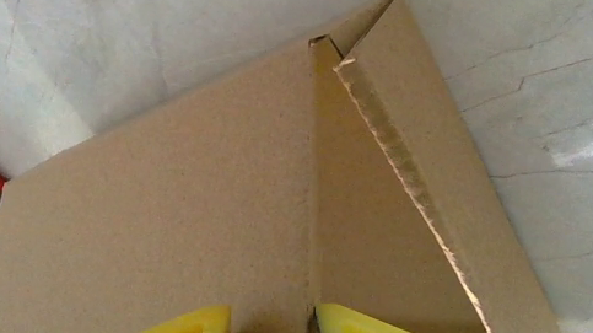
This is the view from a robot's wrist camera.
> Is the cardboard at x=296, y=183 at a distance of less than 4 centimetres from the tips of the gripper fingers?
Yep.
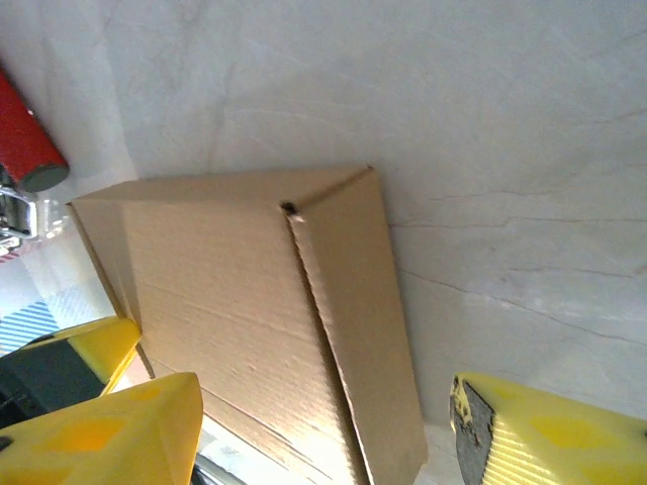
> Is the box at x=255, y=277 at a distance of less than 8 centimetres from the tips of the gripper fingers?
Yep.
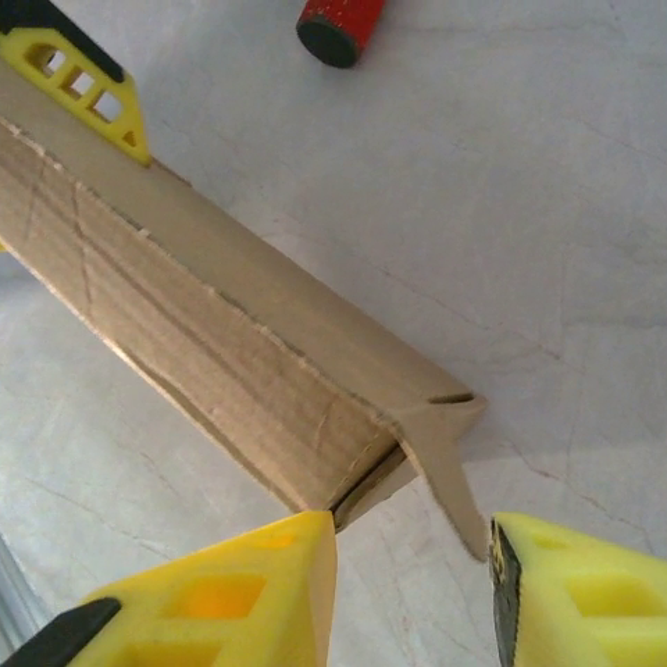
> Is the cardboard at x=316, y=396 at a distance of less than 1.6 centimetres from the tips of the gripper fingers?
Nope.
